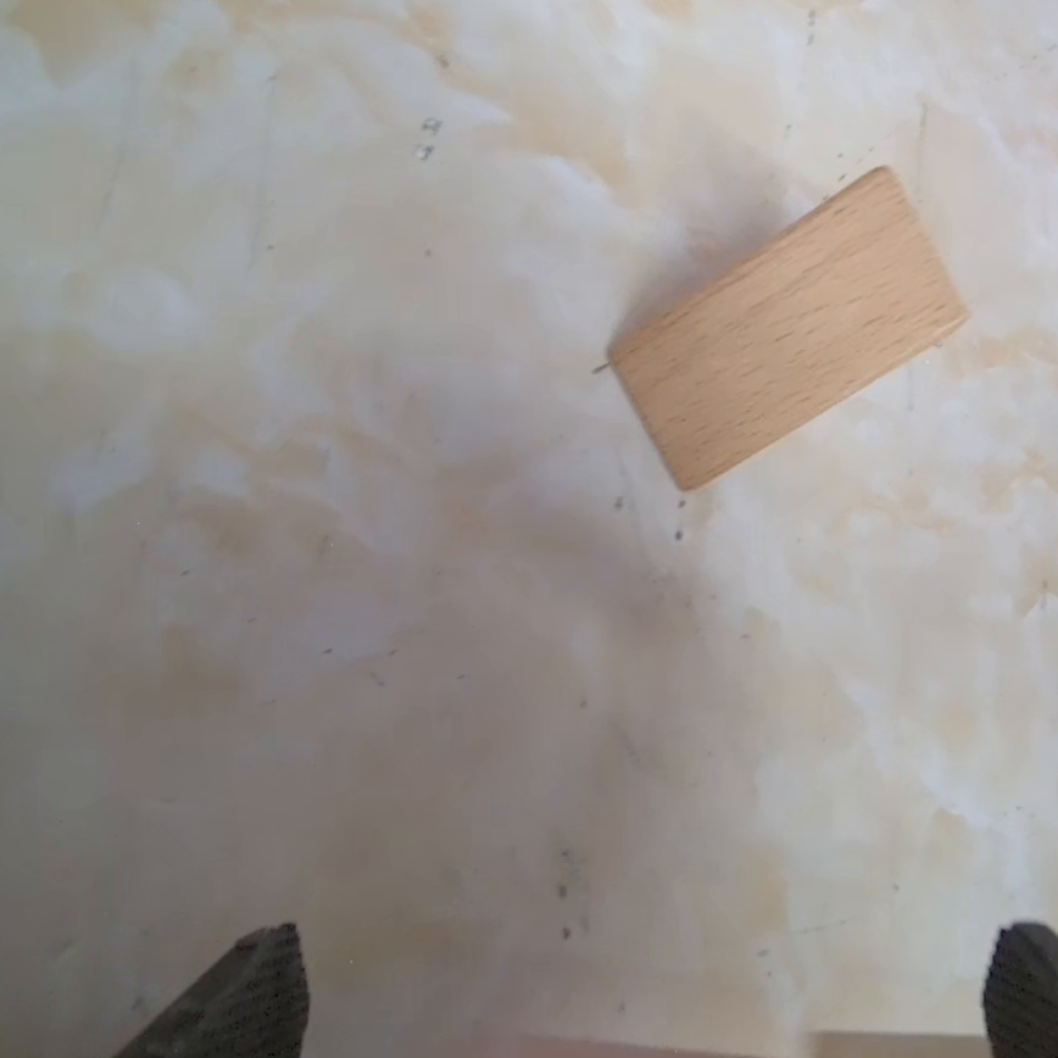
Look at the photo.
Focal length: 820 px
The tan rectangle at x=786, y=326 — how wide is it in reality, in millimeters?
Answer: 28mm.
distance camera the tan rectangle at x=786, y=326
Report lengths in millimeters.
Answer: 143mm.
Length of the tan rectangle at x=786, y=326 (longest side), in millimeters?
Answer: 57mm.
